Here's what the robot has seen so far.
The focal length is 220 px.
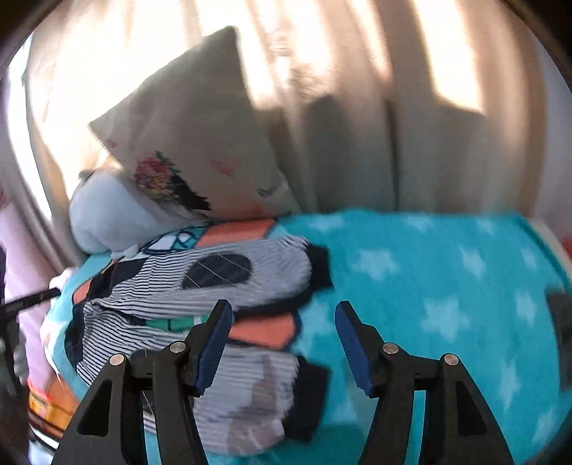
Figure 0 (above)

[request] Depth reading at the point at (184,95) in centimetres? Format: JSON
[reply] {"estimate_cm": 20.2}
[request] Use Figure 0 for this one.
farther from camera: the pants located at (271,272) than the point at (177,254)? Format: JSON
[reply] {"estimate": false}
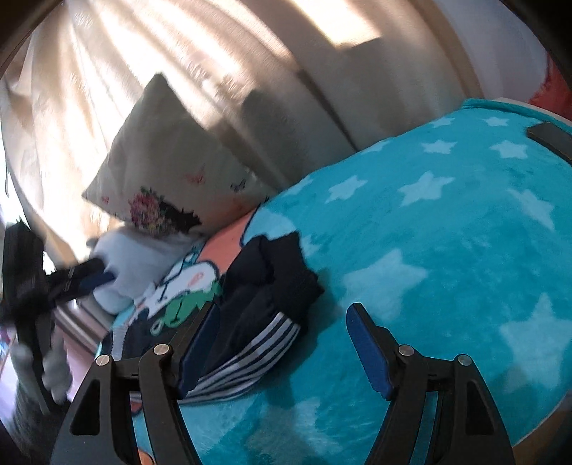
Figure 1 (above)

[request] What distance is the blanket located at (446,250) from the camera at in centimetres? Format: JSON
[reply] {"estimate_cm": 11.1}
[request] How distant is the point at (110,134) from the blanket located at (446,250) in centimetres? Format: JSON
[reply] {"estimate_cm": 64.9}
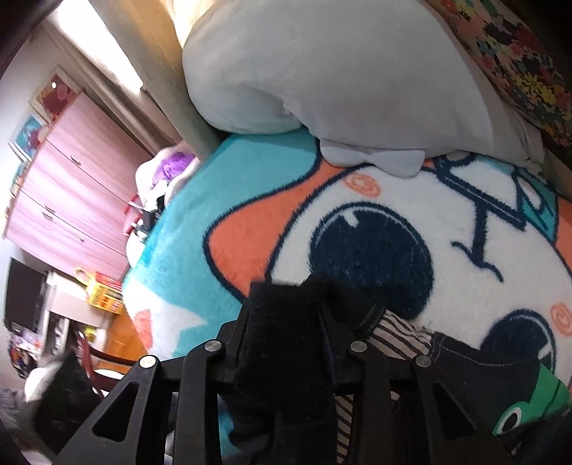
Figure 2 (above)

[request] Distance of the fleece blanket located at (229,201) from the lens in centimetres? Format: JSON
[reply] {"estimate_cm": 23.4}
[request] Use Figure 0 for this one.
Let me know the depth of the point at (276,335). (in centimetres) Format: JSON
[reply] {"estimate_cm": 21.1}
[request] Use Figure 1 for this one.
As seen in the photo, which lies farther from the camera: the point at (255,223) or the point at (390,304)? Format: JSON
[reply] {"estimate": "point at (255,223)"}
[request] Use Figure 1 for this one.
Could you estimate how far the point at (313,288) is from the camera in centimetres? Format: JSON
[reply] {"estimate_cm": 13.0}
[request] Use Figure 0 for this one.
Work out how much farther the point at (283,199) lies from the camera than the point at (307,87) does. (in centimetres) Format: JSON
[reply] {"estimate_cm": 10.4}
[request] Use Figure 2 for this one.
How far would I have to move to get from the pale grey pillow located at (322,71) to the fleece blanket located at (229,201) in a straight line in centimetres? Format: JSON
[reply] {"estimate_cm": 16.2}
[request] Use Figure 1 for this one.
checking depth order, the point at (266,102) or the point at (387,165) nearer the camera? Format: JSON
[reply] {"estimate": "point at (387,165)"}
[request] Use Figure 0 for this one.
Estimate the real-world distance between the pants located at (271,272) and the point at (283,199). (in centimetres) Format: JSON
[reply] {"estimate_cm": 15.1}
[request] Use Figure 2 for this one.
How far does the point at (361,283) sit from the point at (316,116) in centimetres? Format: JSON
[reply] {"estimate_cm": 14.8}
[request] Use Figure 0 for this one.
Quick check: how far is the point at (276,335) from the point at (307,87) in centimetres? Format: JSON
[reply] {"estimate_cm": 32.7}
